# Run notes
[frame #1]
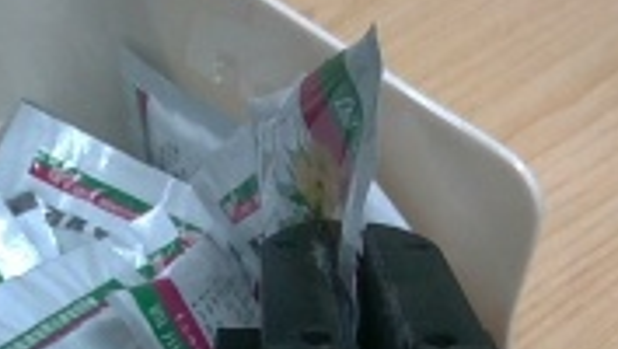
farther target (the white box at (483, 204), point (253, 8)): Point (253, 8).
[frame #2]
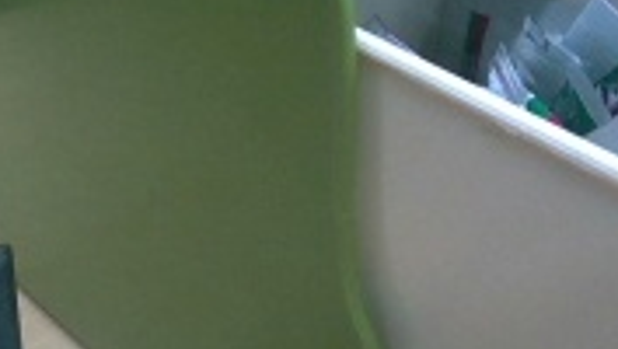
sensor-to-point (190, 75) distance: 12 cm.
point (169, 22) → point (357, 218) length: 4 cm.
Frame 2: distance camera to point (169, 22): 12 cm.
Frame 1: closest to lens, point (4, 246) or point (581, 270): Point (4, 246).
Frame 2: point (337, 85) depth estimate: 9 cm.
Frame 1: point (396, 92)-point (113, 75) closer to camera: Point (396, 92).
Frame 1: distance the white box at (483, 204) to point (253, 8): 6 cm.
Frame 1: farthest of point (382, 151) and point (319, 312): Point (382, 151).
